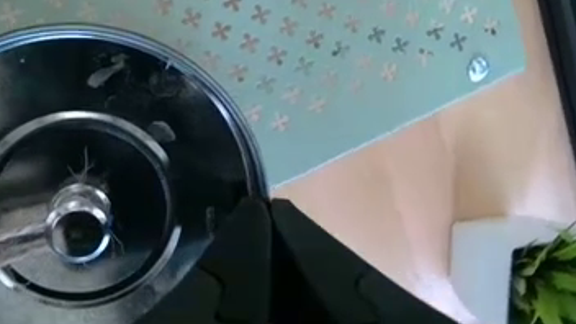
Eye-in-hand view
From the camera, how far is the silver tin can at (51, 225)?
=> Looks like 11.8 centimeters.
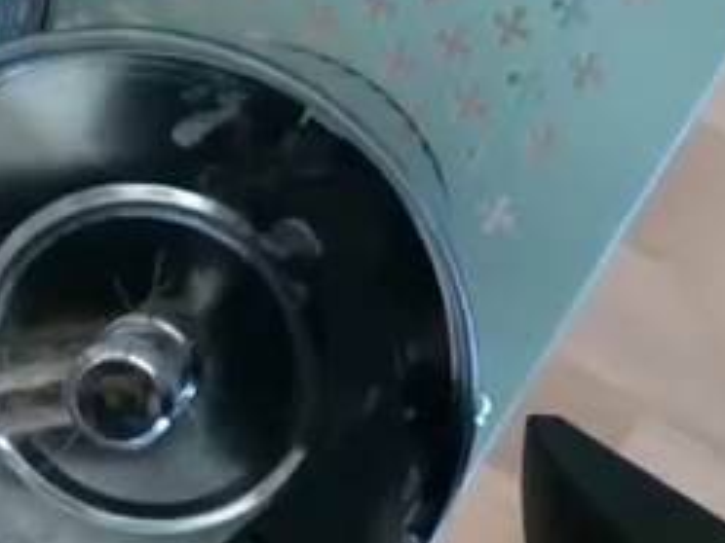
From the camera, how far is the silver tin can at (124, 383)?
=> Looks like 10.5 centimeters.
